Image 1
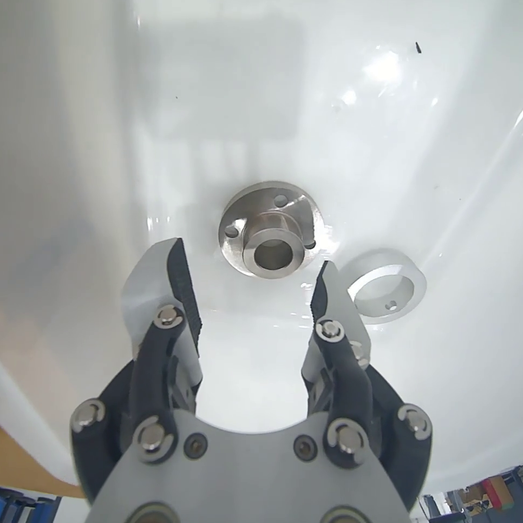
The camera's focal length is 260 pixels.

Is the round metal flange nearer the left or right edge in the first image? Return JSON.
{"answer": "right"}
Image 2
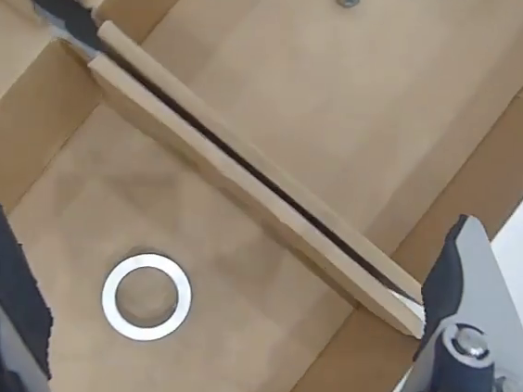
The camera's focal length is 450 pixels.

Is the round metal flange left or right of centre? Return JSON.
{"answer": "left"}
